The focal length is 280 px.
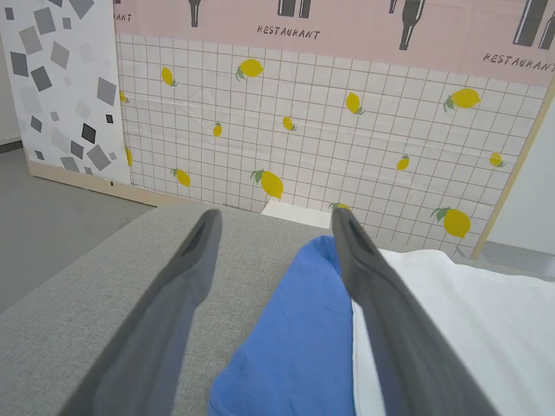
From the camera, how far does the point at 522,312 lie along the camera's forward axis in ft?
1.08

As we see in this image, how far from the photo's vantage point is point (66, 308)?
0.27 metres

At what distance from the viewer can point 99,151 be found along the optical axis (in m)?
1.12

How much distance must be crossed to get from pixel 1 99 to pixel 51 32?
822mm

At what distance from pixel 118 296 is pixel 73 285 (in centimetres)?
5.8

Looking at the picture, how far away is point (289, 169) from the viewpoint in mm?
964

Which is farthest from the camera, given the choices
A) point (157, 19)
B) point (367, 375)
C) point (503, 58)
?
point (157, 19)

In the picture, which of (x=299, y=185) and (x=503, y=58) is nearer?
(x=503, y=58)

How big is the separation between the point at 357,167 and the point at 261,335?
745mm

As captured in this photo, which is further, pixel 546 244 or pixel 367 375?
pixel 546 244

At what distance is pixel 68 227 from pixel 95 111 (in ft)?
1.48

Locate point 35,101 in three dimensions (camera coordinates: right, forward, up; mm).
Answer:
(-992, 1077, 437)

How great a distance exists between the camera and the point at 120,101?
3.248 feet

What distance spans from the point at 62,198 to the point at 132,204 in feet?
1.02

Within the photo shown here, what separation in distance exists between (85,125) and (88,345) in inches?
44.29

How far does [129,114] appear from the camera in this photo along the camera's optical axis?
100.6cm

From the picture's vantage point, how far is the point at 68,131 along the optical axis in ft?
3.63

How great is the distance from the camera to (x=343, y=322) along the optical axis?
0.938 feet

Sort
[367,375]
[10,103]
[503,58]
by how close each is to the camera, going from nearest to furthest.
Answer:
[367,375] → [503,58] → [10,103]

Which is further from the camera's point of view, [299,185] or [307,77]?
[299,185]

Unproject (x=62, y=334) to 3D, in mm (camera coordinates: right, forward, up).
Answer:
(-191, 242, -113)

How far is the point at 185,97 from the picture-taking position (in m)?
0.93

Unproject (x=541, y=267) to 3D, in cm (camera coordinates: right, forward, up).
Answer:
(101.0, 109.3, -22.7)
